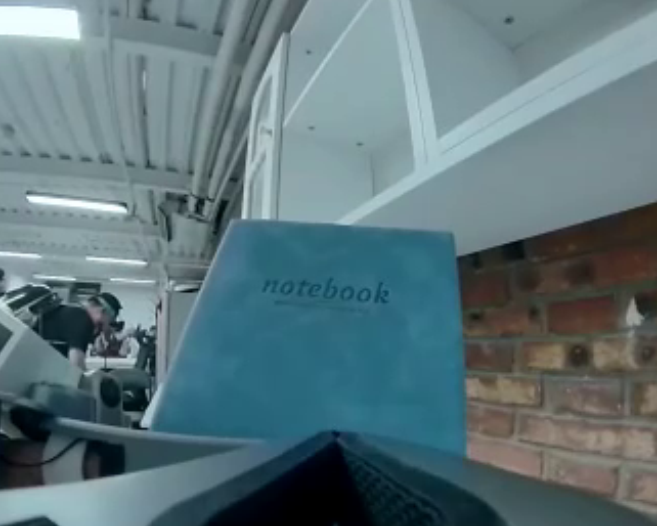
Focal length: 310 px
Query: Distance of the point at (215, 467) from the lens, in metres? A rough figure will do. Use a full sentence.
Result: The camera sees the point at (215, 467) at a depth of 0.07 metres.
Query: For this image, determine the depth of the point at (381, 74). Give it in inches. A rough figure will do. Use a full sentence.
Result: In this image, the depth of the point at (381, 74) is roughly 20 inches.
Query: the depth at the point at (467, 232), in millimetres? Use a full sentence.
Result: The point at (467, 232) is at a depth of 385 millimetres.
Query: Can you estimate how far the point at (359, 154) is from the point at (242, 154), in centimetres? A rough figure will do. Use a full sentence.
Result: The segment joining the point at (242, 154) and the point at (359, 154) has a length of 203 centimetres.
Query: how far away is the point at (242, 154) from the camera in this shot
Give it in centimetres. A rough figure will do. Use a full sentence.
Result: In this image, the depth of the point at (242, 154) is roughly 251 centimetres.
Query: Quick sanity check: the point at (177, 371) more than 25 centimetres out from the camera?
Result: no
